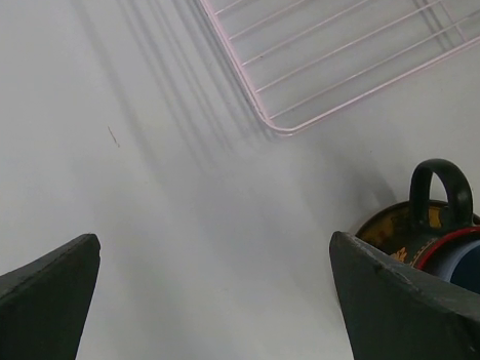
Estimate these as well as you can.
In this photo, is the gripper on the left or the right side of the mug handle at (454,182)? left
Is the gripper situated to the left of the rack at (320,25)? yes
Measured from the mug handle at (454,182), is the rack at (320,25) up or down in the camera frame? up
